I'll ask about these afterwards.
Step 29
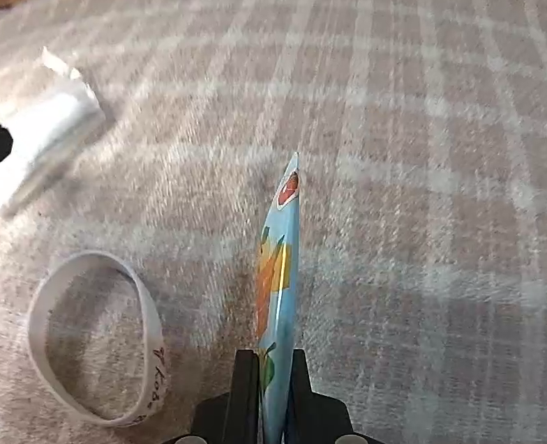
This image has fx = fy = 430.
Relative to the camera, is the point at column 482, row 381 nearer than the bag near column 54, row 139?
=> Yes
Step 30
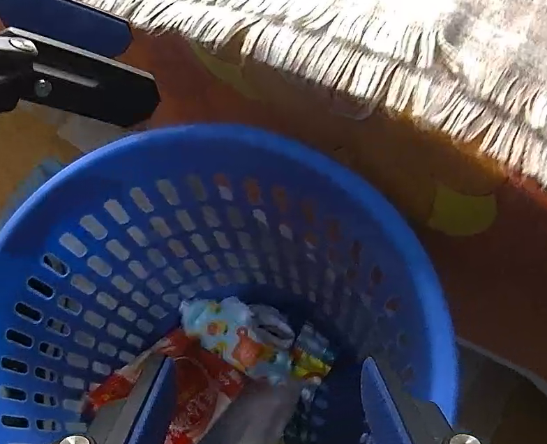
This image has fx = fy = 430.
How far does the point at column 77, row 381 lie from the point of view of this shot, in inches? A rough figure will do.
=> Around 11 inches
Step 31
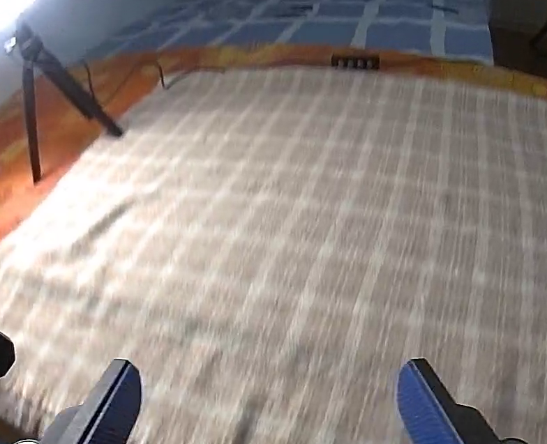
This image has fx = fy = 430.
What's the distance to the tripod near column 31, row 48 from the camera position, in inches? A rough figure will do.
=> Around 18 inches
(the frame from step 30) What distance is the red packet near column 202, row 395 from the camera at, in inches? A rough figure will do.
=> Around 13 inches
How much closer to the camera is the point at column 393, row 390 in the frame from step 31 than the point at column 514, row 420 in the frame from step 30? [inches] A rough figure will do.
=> 4 inches
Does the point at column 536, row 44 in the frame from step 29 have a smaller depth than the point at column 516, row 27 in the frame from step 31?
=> Yes
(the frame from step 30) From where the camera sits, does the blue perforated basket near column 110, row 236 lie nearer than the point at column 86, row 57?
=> No
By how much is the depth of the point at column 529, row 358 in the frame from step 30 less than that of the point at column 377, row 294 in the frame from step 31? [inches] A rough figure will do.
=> 4 inches
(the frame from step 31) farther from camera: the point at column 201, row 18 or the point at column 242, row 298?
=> The point at column 201, row 18
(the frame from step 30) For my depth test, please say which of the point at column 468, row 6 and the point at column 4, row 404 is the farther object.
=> The point at column 4, row 404
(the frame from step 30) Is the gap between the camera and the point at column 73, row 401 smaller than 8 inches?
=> No
